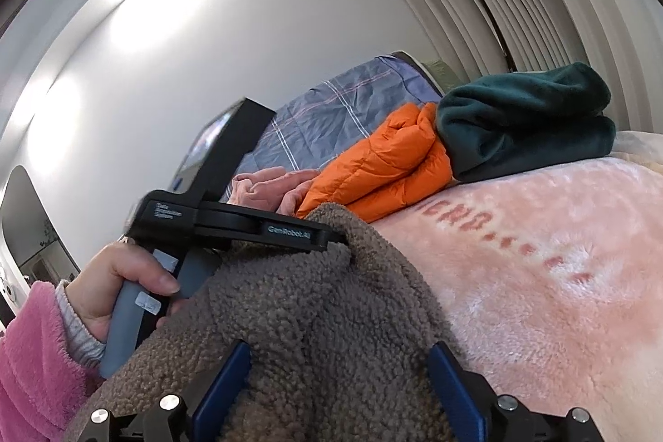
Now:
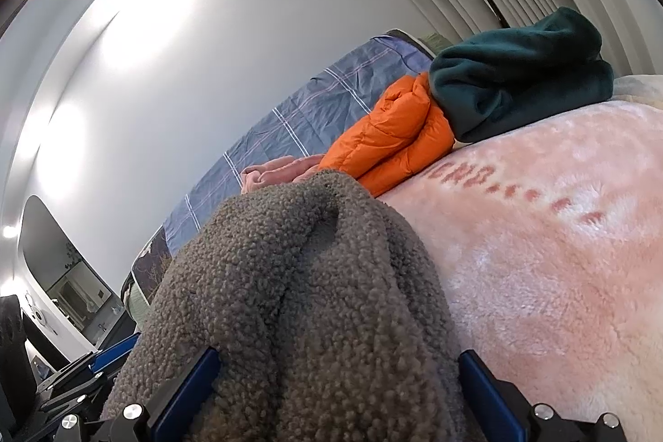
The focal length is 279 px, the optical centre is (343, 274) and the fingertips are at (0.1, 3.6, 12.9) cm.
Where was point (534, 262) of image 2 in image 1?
[523, 314]
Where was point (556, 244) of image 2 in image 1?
[545, 299]
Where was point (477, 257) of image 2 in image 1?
[470, 303]
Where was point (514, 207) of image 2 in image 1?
[508, 258]
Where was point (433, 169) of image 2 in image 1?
[428, 204]
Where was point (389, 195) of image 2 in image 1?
[381, 225]
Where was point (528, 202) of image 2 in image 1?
[522, 255]
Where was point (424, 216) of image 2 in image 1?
[417, 254]
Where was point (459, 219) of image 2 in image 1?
[453, 263]
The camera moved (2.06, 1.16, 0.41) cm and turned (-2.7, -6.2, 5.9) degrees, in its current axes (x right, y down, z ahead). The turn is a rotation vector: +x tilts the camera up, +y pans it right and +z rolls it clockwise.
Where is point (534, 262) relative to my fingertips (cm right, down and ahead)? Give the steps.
Match in image 1: (523, 314)
Lens distortion: too large to triangulate
Depth ≈ 11.8 cm
Right of the camera ≈ 9.8 cm
Down from the camera ≈ -0.6 cm
Offset = (right, down, depth) − fingertips = (9.8, -0.6, 11.8) − (0.1, 3.6, 12.9) = (9.7, -4.2, -1.1) cm
Is that point where the fingertips would close? no
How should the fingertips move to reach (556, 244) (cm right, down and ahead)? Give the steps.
Match in image 1: (545, 299)
Lens distortion: significant, but it mostly cancels in the depth
With the camera's turn undone = (545, 299) rotated by (2.7, 6.2, -5.9) degrees = (596, 263)
Parallax in x = 596 − 556 = 40 px
Pixels from centre = 596 − 343 = 253 px
Depth = (focal length × move right − pixels from centre × move ahead) / parallax = (279 × 2.06 − 253 × 0.41) / 40 = (574.74 − 103.73) / 40 = 471.01 / 40 = 11.8 cm
Right of the camera ≈ 11.5 cm
Down from the camera ≈ -1.6 cm
Offset = (right, down, depth) − fingertips = (11.5, -1.6, 11.8) − (0.1, 3.6, 12.9) = (11.4, -5.2, -1.1) cm
Is that point where the fingertips would close? no
